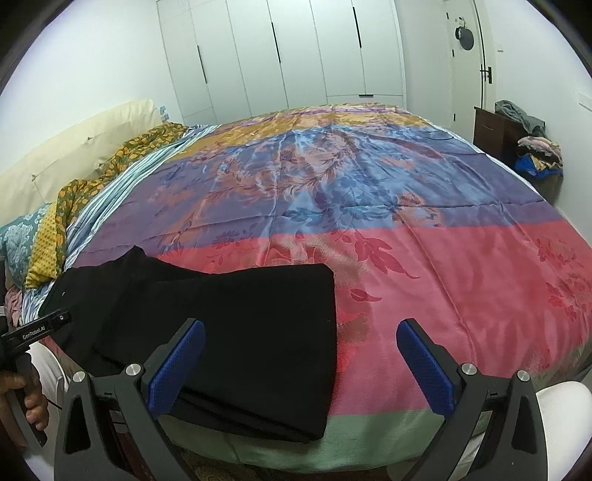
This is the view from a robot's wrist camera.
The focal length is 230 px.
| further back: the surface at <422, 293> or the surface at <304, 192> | The surface at <304, 192>. |
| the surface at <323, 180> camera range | 44.9 centimeters. |
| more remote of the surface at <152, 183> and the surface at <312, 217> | The surface at <152, 183>. |
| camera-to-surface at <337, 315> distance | 21.5 centimeters. |
